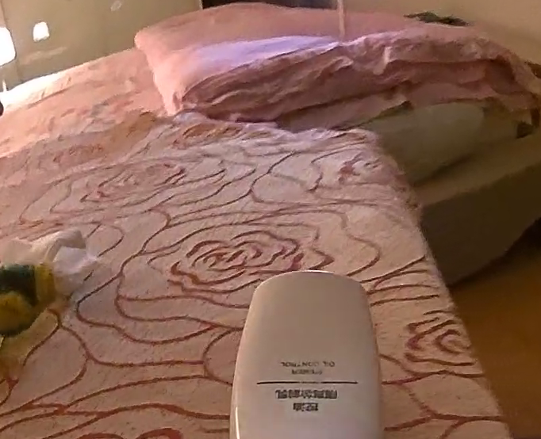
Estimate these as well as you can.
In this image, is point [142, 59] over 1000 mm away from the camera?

yes

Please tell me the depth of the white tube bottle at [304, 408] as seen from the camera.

111 mm

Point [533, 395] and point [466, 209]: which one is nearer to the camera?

point [533, 395]

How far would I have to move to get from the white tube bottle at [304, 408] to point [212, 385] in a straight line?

79 mm

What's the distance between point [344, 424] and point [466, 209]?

994 mm

